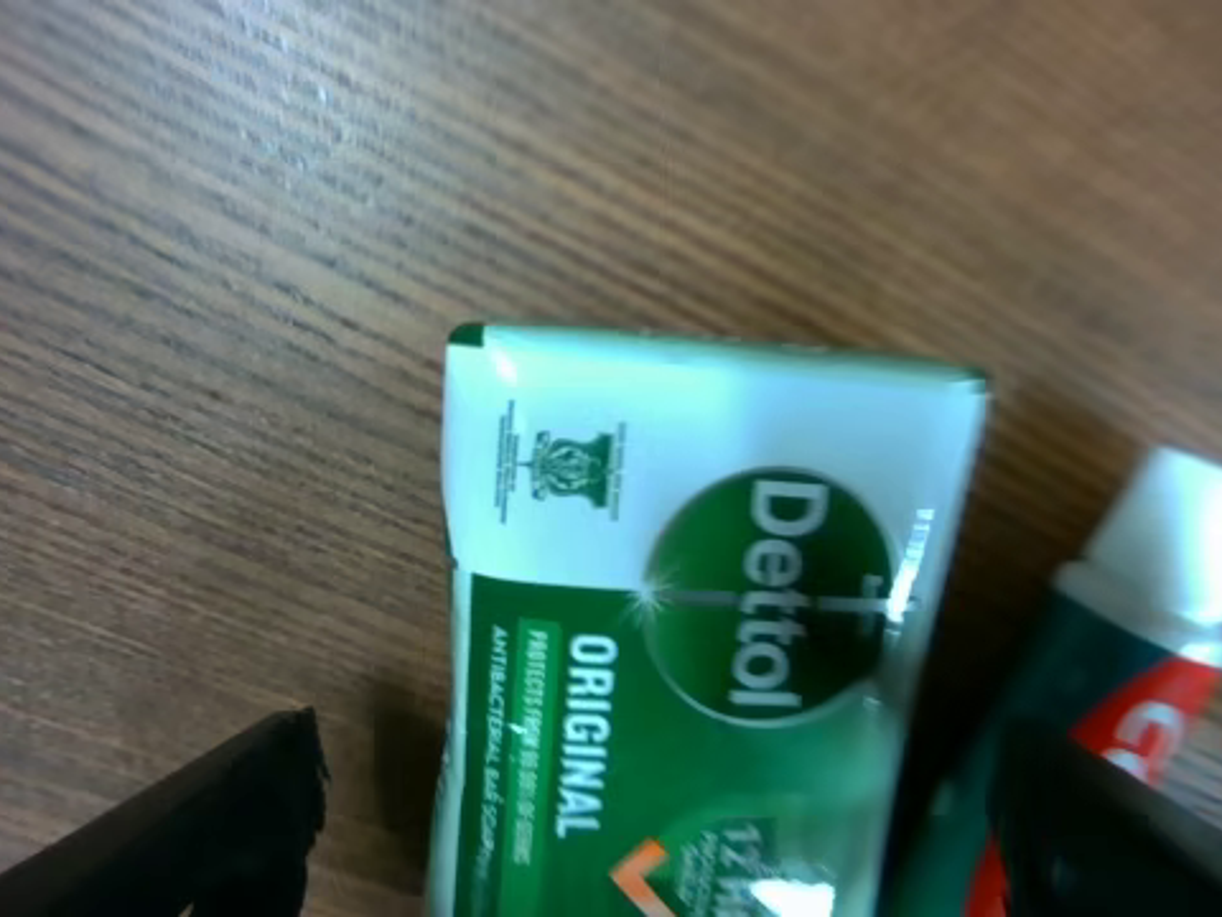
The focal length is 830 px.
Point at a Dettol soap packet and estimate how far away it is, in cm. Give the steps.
Position in the image: (706, 487)
Opposite edges: (454, 619), (927, 639)
Size in pixels = √((927 - 454)² + (639 - 619)²) = 473 px
Actual size ≈ 5.2 cm
Depth = focal length · actual size / size in pixels = 830 · 5.2 / 473 = 9.1 cm
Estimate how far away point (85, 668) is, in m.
0.11
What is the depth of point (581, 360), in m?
0.08
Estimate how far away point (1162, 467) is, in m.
0.10
